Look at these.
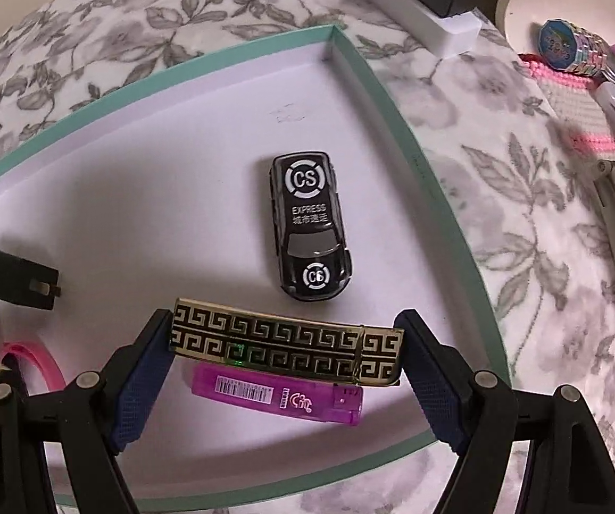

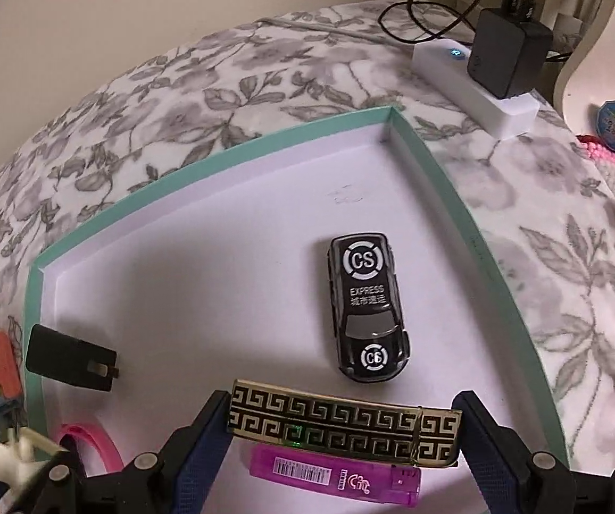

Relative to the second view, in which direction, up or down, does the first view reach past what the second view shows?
Down
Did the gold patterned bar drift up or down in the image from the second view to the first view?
Up
